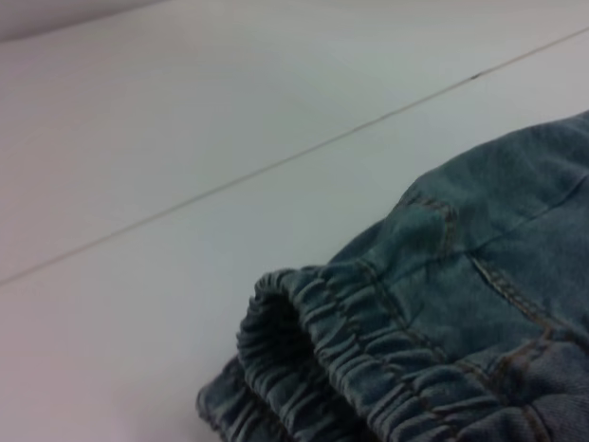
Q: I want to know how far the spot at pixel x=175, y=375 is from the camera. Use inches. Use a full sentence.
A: The spot at pixel x=175, y=375 appears at a camera distance of 10.4 inches.
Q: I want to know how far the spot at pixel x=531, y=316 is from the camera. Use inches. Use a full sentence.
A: The spot at pixel x=531, y=316 appears at a camera distance of 10.2 inches.
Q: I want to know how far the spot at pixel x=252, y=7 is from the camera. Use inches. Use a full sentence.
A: The spot at pixel x=252, y=7 appears at a camera distance of 32.8 inches.
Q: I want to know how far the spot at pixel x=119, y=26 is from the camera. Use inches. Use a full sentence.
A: The spot at pixel x=119, y=26 appears at a camera distance of 32.4 inches.
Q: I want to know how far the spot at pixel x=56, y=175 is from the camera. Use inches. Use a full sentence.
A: The spot at pixel x=56, y=175 appears at a camera distance of 17.8 inches.
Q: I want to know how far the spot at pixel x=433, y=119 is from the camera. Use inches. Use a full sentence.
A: The spot at pixel x=433, y=119 appears at a camera distance of 18.1 inches.
